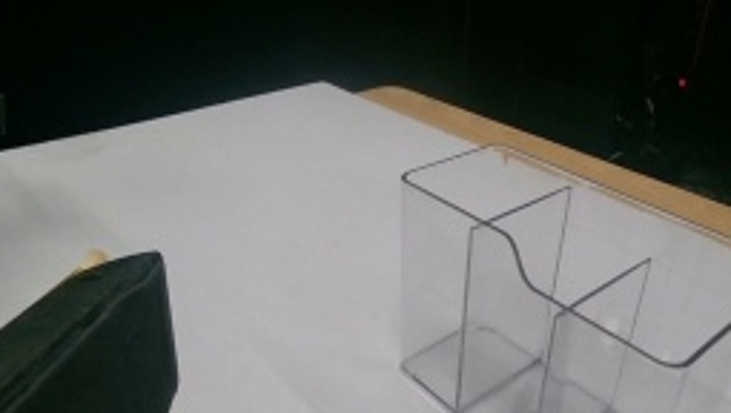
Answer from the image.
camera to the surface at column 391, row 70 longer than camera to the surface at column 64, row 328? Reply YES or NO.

YES

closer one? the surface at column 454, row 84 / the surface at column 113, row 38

the surface at column 113, row 38

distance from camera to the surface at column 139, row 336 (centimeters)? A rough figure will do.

8 centimetres

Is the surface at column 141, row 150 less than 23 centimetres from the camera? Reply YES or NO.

NO

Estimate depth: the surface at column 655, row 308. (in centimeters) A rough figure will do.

23 centimetres

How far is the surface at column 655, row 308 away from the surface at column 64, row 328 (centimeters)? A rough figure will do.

22 centimetres

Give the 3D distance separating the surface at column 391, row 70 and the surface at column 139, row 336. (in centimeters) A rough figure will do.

142 centimetres

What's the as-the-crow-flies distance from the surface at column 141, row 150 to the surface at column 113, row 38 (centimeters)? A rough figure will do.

58 centimetres

